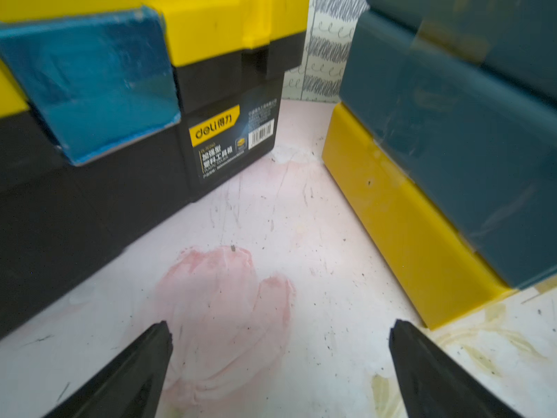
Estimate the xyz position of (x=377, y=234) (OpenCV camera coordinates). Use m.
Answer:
(0.094, 0.022, 0.222)

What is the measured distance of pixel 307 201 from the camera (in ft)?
0.85

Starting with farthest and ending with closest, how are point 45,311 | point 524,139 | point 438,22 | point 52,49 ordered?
point 45,311 > point 438,22 > point 524,139 > point 52,49

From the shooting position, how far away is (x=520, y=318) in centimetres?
20.0

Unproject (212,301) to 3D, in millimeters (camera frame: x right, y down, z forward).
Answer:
(-51, 67, 184)

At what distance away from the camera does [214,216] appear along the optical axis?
23.5cm

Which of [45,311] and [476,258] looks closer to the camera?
[476,258]

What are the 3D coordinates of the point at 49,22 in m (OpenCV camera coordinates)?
(-0.089, -0.068, 0.091)

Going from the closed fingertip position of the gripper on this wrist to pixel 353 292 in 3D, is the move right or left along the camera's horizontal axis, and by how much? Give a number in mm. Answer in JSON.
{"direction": "right", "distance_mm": 63}

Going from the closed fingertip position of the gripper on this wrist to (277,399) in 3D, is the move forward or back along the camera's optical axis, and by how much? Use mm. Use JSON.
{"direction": "forward", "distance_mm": 55}

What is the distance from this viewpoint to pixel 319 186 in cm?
27.6

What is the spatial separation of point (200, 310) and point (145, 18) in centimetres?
17.2

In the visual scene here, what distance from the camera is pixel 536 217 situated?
0.379ft

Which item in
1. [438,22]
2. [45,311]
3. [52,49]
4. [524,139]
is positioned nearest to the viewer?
[52,49]

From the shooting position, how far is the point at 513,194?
4.78 inches

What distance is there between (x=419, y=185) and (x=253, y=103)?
0.523 ft

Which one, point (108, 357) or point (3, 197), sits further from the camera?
point (108, 357)

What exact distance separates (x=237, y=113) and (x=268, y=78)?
0.04 m

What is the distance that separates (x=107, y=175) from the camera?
0.471 ft

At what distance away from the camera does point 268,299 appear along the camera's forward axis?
190 millimetres

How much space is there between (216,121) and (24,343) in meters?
0.19

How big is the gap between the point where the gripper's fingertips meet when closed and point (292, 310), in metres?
0.09

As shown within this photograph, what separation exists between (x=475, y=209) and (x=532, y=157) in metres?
0.04

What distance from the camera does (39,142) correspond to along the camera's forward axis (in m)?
0.11

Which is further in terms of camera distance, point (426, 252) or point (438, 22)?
point (426, 252)

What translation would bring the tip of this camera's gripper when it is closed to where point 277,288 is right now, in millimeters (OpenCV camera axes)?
(-2, 13, 100)

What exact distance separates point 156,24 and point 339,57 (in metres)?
0.36
